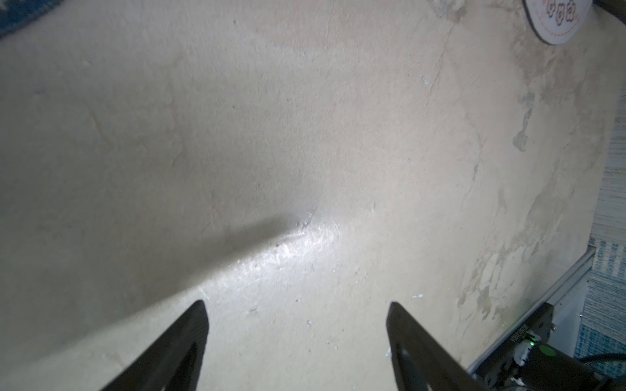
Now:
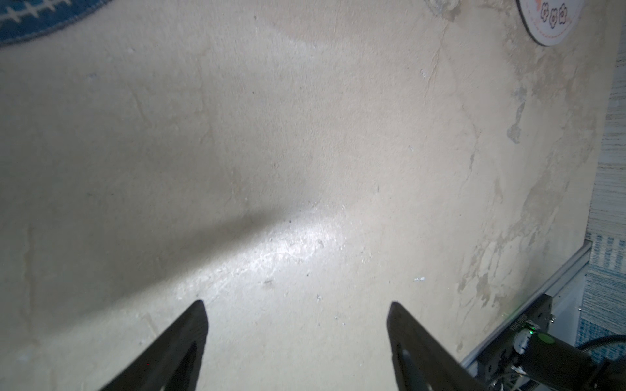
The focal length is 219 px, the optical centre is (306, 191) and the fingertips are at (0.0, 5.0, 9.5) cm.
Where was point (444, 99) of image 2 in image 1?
[447, 108]
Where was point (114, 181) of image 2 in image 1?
[72, 212]
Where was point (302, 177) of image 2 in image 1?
[290, 197]
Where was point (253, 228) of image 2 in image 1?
[235, 255]
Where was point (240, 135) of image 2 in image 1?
[219, 155]
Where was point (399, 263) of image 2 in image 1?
[396, 282]
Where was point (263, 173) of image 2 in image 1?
[246, 195]
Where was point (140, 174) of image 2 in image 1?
[102, 202]
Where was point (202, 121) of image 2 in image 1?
[175, 140]
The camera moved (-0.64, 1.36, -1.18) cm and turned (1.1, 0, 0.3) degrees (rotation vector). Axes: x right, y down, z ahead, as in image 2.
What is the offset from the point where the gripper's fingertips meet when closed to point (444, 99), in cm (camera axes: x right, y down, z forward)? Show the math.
In image 1: (447, 108)
Lens distortion: small, but non-square pixels can throw off triangulation
Depth ≈ 17.9 cm
Right of the camera ≈ 11.3 cm
Down from the camera ≈ -7.0 cm
Offset = (right, down, depth) − fingertips = (11.3, -7.0, 17.9) − (0.0, 5.0, 9.5) = (11.3, -12.0, 8.4) cm
Between the fingers? no
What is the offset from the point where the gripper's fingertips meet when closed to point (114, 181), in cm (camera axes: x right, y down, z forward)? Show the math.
In image 1: (72, 212)
Lens distortion: small
With the camera's turn undone = (72, 212) rotated by (-1.1, 0, -0.3) degrees = (72, 217)
Shift in x = 72 − 114 = -42 px
Pixels from centre = 72 − 306 = -234 px
Depth = (focal length × move right − pixels from centre × move ahead) ÷ shift = (219 × (-0.64) − (-234) × (-1.18)) ÷ (-42) = (-140.16 − 276.12) ÷ (-42) = -416.28 ÷ (-42) = 9.9 cm
Right of the camera = (x − centre x) × depth ÷ focal length = (114 − 306) × 9.9 ÷ 219 = -8.7 cm
Down from the camera = (y − centre y) × depth ÷ focal length = (181 − 191) × 9.9 ÷ 219 = -0.5 cm
Offset = (right, down, depth) − fingertips = (-8.7, -0.5, 9.9) − (0.0, 5.0, 9.5) = (-8.7, -5.5, 0.4) cm
Between the fingers? no
